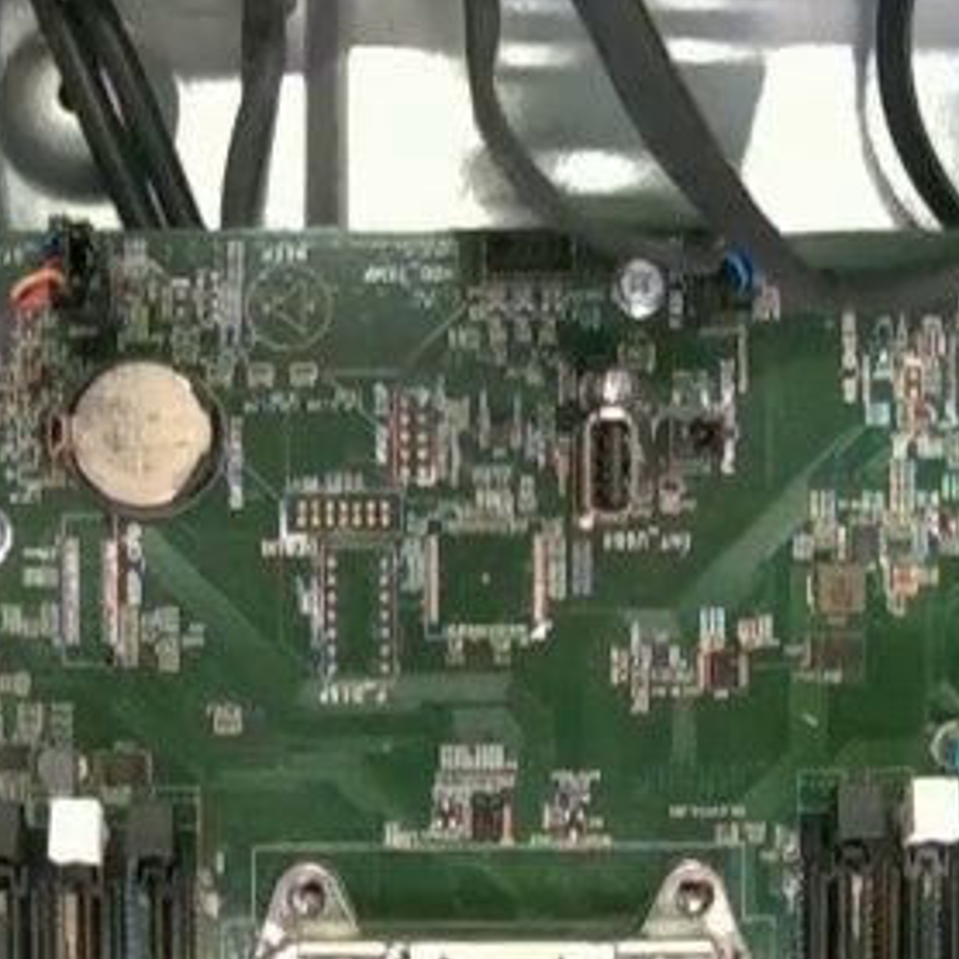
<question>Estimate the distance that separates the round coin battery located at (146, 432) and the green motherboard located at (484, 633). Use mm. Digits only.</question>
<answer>56</answer>
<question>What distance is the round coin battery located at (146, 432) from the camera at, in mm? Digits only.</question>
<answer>193</answer>
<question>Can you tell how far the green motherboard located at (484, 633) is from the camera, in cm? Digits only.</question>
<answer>20.0</answer>
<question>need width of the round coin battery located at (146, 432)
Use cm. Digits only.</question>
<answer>2.1</answer>
